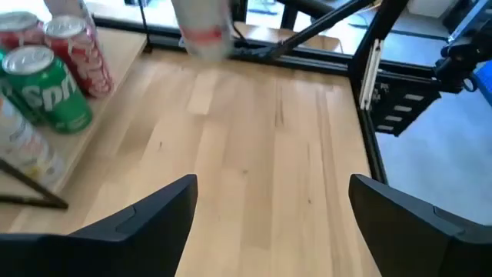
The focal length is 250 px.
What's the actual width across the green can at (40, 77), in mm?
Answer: around 68 millimetres
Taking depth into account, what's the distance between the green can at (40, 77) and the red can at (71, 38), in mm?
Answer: around 82 millimetres
